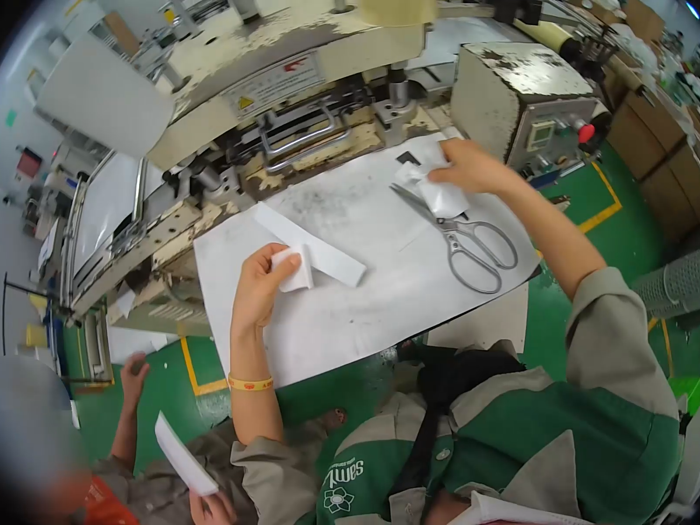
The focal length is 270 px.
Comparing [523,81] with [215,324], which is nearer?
[523,81]

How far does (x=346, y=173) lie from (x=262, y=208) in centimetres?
16.5

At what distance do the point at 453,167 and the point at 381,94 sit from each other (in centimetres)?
25.3

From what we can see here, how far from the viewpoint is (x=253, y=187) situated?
45.4 centimetres

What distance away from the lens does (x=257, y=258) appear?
322mm

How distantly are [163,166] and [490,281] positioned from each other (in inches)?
20.00

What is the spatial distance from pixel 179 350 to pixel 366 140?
1.74 metres

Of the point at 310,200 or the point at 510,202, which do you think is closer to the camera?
the point at 510,202

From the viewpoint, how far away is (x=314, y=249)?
329 millimetres

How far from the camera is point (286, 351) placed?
0.37m

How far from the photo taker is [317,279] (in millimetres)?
380

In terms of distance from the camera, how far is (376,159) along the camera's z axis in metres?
0.43

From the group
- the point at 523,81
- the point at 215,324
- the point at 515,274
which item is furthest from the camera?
the point at 215,324

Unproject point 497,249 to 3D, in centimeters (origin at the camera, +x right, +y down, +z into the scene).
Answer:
(21.1, -1.9, 34.5)

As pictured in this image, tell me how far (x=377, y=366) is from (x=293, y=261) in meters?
1.06

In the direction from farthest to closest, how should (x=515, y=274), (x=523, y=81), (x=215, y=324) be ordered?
(x=215, y=324)
(x=515, y=274)
(x=523, y=81)

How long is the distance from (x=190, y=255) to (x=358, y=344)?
0.40 meters

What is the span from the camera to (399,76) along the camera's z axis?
1.180ft

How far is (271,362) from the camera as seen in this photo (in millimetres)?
372

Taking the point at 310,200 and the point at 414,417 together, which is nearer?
the point at 414,417

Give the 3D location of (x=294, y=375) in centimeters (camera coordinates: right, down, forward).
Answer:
(-8.0, 15.9, 35.4)

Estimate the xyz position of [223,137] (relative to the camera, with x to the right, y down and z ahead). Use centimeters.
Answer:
(-18.4, -17.9, 33.0)

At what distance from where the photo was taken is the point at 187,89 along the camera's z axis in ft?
0.91
